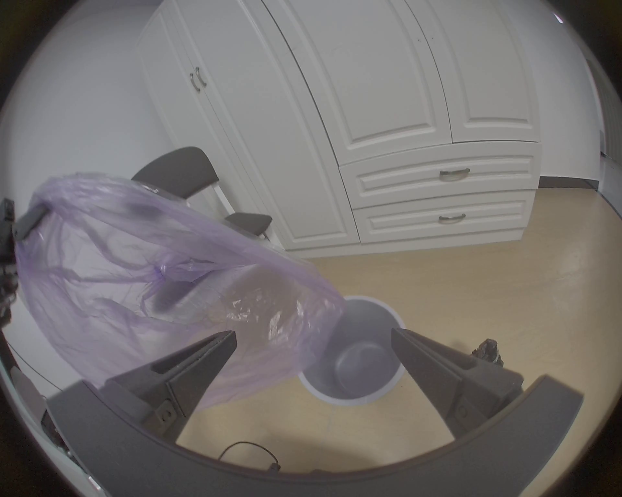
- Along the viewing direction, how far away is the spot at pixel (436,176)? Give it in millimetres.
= 463
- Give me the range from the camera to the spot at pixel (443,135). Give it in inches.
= 14.8
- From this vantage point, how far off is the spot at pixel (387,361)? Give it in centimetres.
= 40.6
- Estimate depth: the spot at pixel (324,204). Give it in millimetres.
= 693
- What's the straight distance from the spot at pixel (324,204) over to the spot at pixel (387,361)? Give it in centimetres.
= 61.4
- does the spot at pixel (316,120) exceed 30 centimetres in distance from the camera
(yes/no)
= Yes
